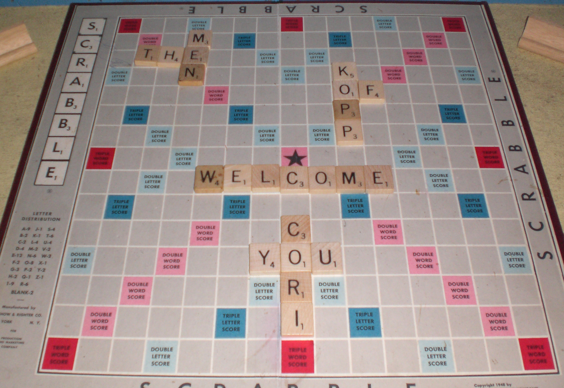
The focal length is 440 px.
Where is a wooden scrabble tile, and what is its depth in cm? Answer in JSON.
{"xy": [296, 319], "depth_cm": 25.8}
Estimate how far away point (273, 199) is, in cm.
28.9
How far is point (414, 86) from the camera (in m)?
0.325
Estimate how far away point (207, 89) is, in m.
0.325
